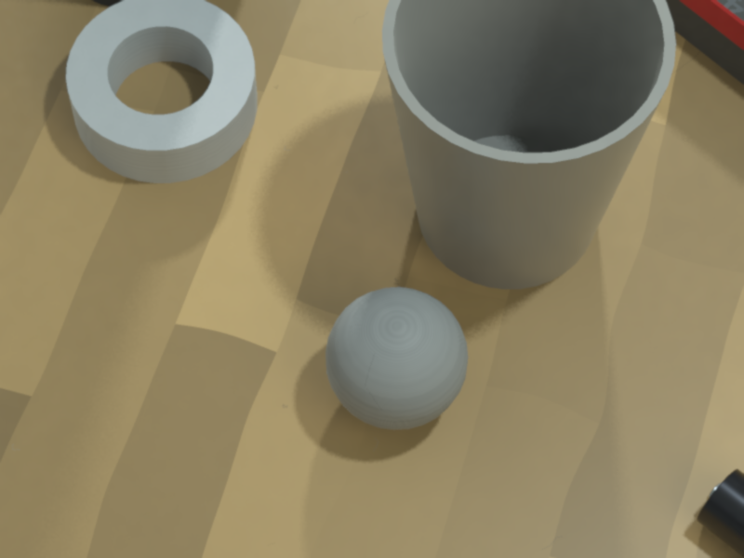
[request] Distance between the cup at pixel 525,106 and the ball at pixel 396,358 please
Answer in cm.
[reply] 10.3 cm or so.
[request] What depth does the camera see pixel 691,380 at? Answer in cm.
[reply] About 59.8 cm from the camera.
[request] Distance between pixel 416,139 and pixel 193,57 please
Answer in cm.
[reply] Looks like 12.0 cm.
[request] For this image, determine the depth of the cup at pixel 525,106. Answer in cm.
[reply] It's roughly 62.0 cm from the lens.
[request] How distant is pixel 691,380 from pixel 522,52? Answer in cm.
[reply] Around 10.7 cm.
